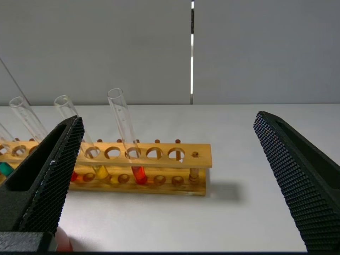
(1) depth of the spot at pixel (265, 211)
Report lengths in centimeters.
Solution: 33.9 centimeters
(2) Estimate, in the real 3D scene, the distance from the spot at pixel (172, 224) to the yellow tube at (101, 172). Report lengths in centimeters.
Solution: 13.2 centimeters
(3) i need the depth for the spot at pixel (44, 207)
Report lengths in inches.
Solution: 3.0 inches
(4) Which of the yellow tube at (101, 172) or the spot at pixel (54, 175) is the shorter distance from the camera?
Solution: the spot at pixel (54, 175)
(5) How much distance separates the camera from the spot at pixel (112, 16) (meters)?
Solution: 0.383 meters
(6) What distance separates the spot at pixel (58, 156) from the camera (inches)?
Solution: 3.5 inches
